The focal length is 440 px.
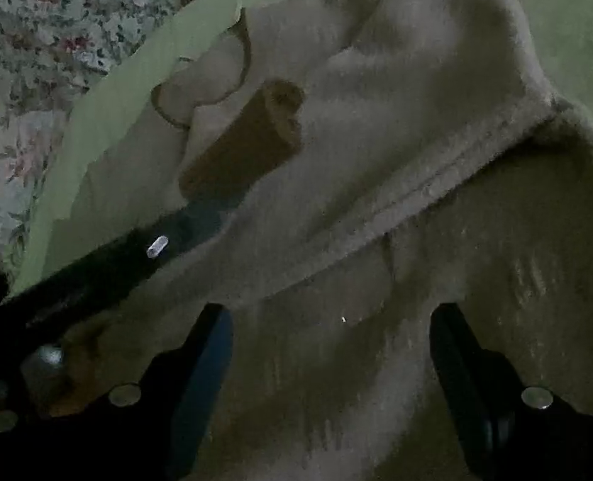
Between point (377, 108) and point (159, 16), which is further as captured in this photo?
point (159, 16)

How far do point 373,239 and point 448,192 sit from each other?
4.2cm

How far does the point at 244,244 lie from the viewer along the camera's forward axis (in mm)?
256

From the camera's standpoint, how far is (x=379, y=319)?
179 millimetres

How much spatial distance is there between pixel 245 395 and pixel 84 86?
24.31 inches

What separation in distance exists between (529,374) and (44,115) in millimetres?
761

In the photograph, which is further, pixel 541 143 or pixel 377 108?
pixel 377 108

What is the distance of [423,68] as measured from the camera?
0.220 m

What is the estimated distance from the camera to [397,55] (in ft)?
0.778

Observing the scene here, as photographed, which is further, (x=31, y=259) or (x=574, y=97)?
(x=31, y=259)

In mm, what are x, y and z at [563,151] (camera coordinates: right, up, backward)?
(96, 30, -134)

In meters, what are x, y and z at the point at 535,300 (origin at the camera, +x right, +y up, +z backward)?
(0.077, -0.021, -0.127)

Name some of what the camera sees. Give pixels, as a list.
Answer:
- cream sweater [405,159]

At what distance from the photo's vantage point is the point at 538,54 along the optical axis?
17.1 centimetres

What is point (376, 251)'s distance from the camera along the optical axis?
0.198 m

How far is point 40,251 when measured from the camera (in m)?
0.534

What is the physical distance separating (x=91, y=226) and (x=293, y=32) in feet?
0.892

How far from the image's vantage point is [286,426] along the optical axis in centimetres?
18.4
